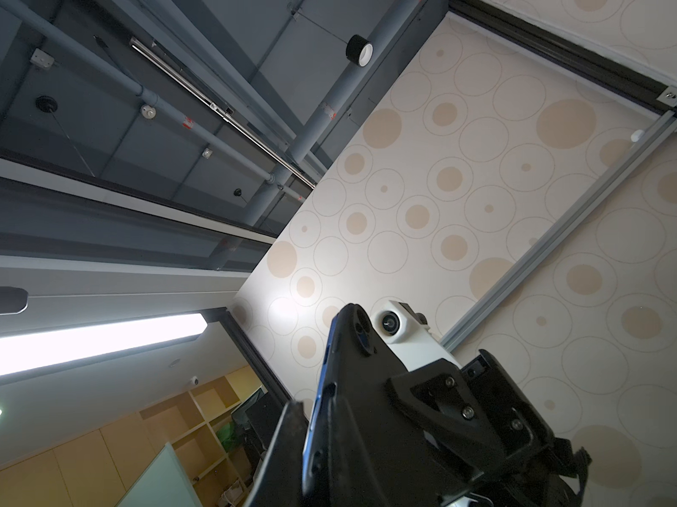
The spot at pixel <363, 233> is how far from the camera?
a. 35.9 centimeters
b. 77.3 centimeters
b
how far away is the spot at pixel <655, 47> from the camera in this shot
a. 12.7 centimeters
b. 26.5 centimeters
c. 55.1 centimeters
c
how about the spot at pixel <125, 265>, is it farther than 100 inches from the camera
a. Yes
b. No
b
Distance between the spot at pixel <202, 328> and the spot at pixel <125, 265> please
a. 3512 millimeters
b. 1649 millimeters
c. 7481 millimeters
b
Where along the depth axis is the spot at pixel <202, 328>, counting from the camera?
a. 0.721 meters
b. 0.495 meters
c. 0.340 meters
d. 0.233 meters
a
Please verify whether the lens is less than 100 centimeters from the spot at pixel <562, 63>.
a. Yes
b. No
a
